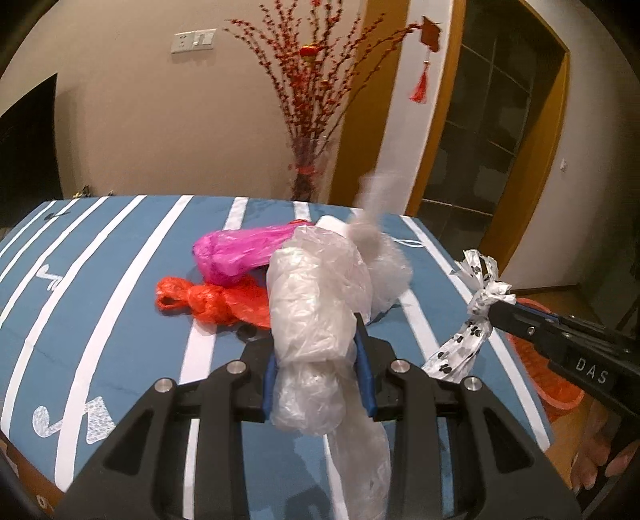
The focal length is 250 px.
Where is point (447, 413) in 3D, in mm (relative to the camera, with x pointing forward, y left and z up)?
(63, -43, -51)

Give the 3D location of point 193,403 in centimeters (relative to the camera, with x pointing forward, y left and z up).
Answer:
(6.2, 4.0, -4.5)

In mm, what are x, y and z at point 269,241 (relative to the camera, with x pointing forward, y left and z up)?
(252, 51, 21)

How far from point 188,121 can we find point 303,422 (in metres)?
0.975

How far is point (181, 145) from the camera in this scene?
0.755m

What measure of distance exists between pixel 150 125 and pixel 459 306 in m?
1.106

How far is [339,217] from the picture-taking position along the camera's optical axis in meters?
0.507

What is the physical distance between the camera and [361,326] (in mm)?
106

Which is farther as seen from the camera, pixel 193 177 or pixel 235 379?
pixel 193 177

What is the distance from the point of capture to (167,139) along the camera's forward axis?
2.384 ft

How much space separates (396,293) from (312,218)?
0.253 m

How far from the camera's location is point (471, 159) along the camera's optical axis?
1205 mm

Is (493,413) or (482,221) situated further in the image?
(482,221)

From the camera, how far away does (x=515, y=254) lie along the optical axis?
54.49 inches

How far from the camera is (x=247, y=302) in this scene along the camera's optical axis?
0.252 m

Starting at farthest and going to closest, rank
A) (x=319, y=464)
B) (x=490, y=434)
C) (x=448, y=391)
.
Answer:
1. (x=319, y=464)
2. (x=448, y=391)
3. (x=490, y=434)

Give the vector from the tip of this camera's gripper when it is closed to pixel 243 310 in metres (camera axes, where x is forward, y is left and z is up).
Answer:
(0.109, 0.077, -0.014)

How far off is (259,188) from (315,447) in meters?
0.904

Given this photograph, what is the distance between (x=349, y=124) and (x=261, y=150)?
0.337m

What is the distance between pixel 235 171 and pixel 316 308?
0.902 m

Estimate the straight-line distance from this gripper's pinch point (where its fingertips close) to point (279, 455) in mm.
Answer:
128

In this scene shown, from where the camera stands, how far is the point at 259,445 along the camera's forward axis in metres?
0.157

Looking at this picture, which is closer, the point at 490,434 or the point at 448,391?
the point at 490,434

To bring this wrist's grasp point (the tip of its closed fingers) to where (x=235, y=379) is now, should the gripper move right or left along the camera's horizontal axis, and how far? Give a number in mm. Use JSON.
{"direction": "left", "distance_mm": 26}

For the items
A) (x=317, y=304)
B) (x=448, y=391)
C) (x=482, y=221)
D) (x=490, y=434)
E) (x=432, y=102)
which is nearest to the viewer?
(x=490, y=434)

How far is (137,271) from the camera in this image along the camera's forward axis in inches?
11.13

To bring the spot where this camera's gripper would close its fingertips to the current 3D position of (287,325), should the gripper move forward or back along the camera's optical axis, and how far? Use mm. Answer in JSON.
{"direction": "back", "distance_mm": 39}
